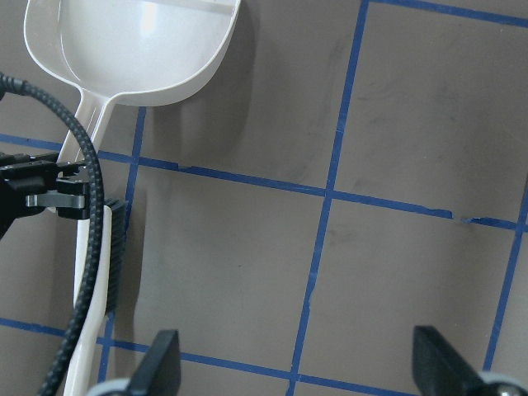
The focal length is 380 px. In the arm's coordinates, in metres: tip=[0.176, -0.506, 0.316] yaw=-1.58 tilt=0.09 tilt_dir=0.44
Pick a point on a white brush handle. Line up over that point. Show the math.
White brush handle: pixel (79, 369)
Where the gripper would land: (286, 241)
Offset right in the image ~ -0.238 m
Offset up in the image ~ -0.137 m
Image right, in the arm's axes = (cos(yaw), sin(yaw)) = (cos(-1.58), sin(-1.58)) = (-0.009, -1.000)
Image up, in the arm's axes = (-sin(yaw), cos(yaw)) = (1.000, -0.009)
Move = offset right * image right + offset up * image up = -0.238 * (-0.009, -1.000) + (-0.137) * (1.000, -0.009) = (-0.135, 0.239) m
Target = tip + move = (0.176, -0.506) + (-0.135, 0.239) = (0.041, -0.267) m
Distance to move = sqrt((-0.135)**2 + 0.239**2) = 0.274 m
Lined up before moving (within 0.02 m)? 0.274 >= 0.02, so no
